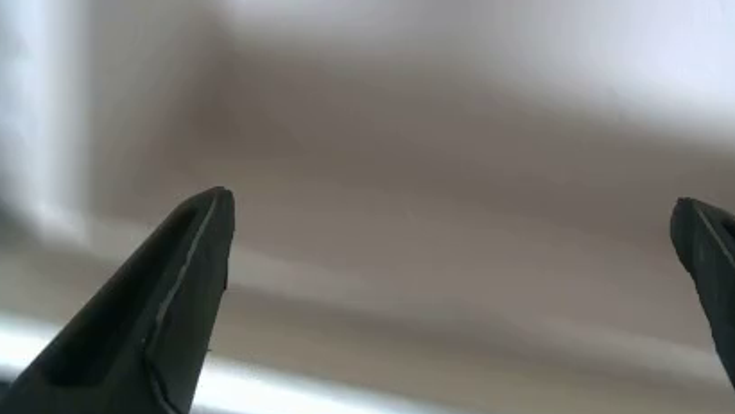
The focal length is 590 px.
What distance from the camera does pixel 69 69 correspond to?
0.711 feet

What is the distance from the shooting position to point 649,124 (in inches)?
12.58

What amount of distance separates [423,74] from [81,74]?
169mm

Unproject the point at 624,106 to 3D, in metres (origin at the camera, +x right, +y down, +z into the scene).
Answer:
(0.146, -0.057, 0.321)

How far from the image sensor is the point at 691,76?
0.312 metres

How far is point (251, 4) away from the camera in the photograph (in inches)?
12.60

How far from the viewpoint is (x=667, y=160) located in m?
0.320

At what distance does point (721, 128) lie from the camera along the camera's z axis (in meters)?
0.316

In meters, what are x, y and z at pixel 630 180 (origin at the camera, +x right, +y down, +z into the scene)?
(0.152, -0.016, 0.325)

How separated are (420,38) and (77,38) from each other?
17.1 centimetres

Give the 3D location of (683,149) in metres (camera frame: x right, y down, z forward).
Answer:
(0.181, -0.033, 0.319)

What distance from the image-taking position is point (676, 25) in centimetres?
30.7

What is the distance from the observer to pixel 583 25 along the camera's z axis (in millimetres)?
315

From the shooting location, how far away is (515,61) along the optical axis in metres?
0.323
